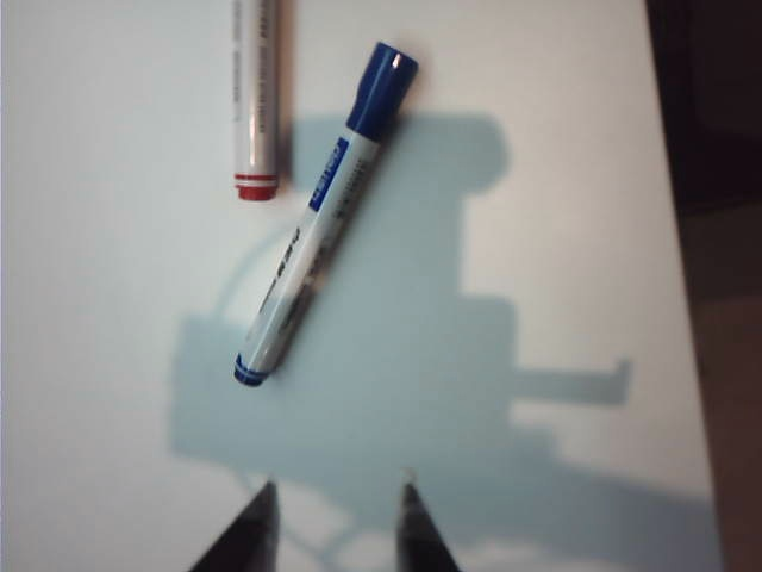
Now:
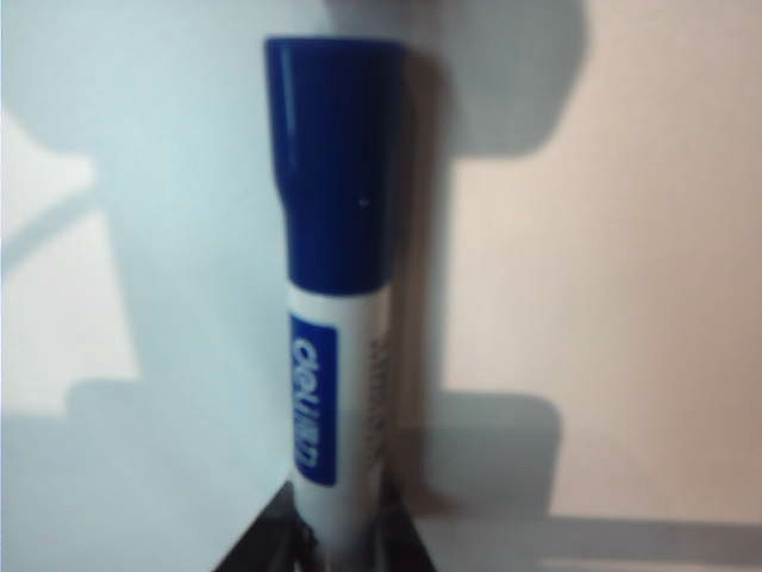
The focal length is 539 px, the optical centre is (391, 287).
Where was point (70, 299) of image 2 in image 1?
[155, 290]
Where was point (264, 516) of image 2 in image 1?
on the gripper
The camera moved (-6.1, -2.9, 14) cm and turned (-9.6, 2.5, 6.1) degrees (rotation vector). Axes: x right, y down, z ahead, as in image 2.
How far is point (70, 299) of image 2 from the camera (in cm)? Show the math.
Match in image 1: (155, 290)
Lens distortion: small
Corrected for the turn = (155, 290) rotated by (9.6, -2.5, -6.1) degrees = (121, 226)
Parallax in y = 226 − 299 = -73 px
Pixels from centre = 226 − 287 = -61 px
Depth = (focal length × move down − pixels from centre × move ahead) ÷ parallax = (539 × (-2.9) − (-61) × 14) ÷ (-73) = (-1563.1 − (-854)) ÷ (-73) = -709.1 ÷ (-73) = 9.7 cm
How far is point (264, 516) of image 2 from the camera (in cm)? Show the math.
Match in image 1: it moves with the camera, so can't triangulate
Estimated depth ≈ 8.5 cm
